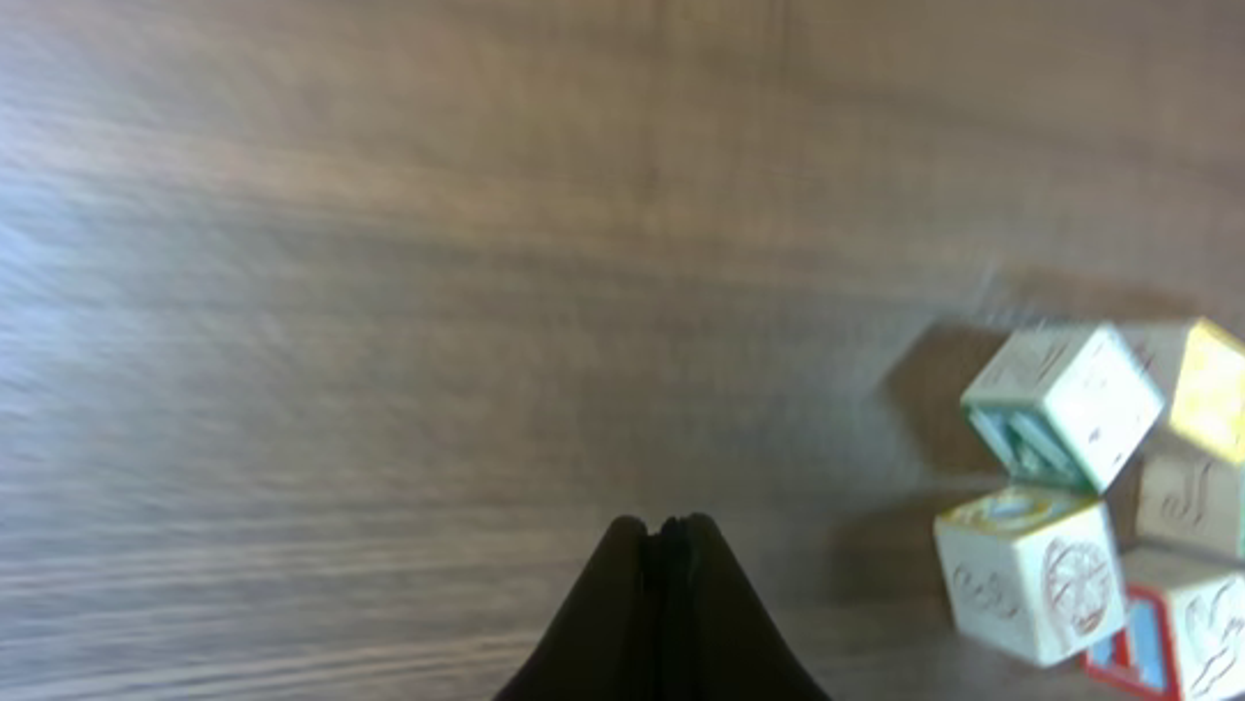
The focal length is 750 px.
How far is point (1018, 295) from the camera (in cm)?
21.7
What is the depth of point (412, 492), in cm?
15.4
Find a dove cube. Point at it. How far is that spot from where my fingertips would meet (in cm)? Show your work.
Where the fingertips would meet: at (660, 553), depth ≈ 9.5 cm
Dove cube: at (1025, 548), depth ≈ 17.0 cm
Ahead = object depth − fingertip depth = 17.0 − 9.5 = 7.5 cm
Right of the fingertips ≈ 8.3 cm
Down from the fingertips ≈ 2.6 cm
Total distance = √(ahead² + right² + down²) = √(7.5² + 8.3² + 2.6²) = 11.5 cm
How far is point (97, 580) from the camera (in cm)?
13.4
